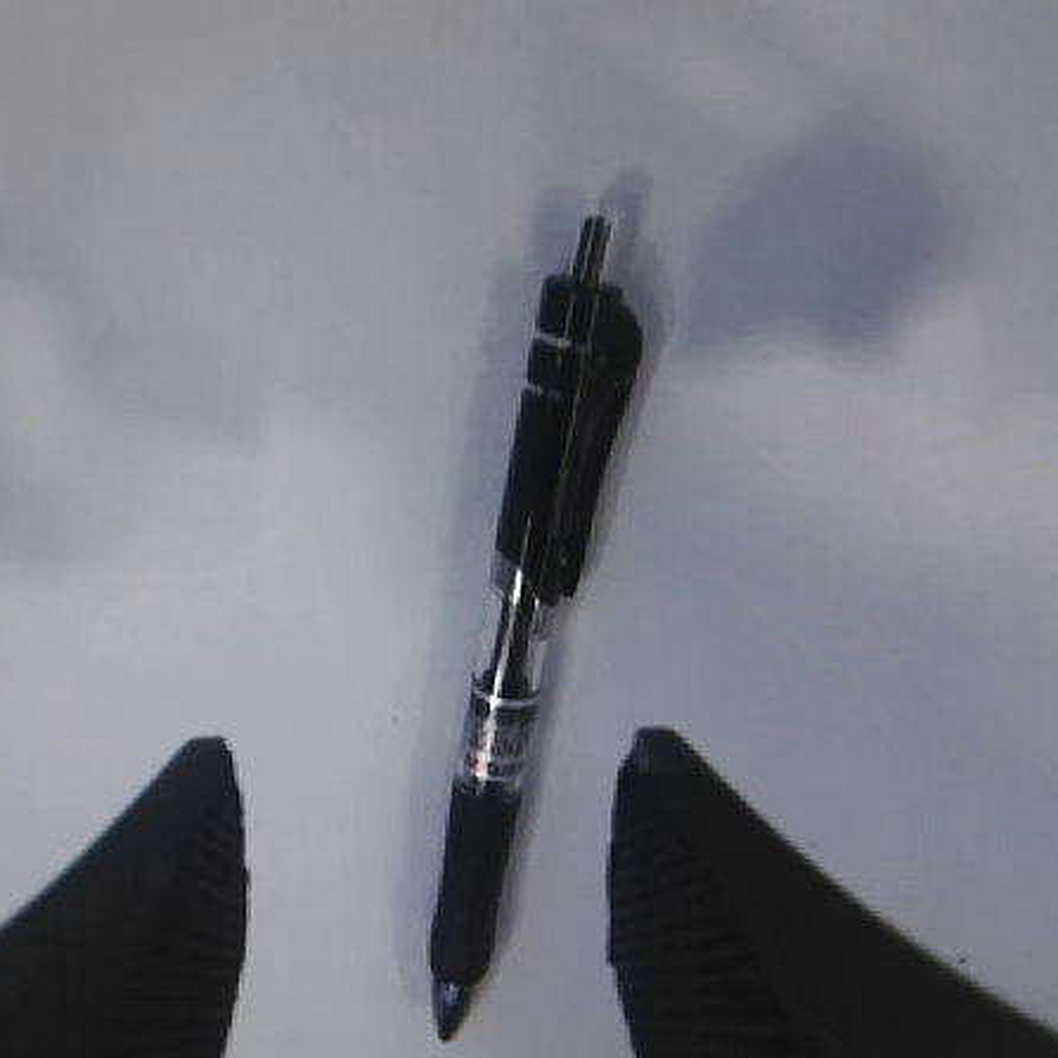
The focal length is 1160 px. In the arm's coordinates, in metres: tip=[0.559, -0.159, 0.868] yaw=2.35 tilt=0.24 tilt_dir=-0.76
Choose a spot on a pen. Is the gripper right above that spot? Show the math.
Pen: at (585, 349)
Spot straight below the gripper: (509, 520)
Error right in the image: about 0.009 m
Error up in the image: about 0.026 m
Image right, in the arm's axes = (cos(yaw), sin(yaw)) = (cos(2.35), sin(2.35)) = (-0.703, 0.711)
Image up, in the arm's axes = (-sin(yaw), cos(yaw)) = (-0.711, -0.703)
Move = error right * image right + error up * image up = 0.009 * (-0.703, 0.711) + 0.026 * (-0.711, -0.703) = (-0.025, -0.012) m
Target = tip + move = (0.559, -0.159) + (-0.025, -0.012) = (0.534, -0.171) m
Distance to move = sqrt((-0.025)^2 + (-0.012)^2) = 0.028 m
Lined up (within 0.02 m)? 0.028 >= 0.02, so no
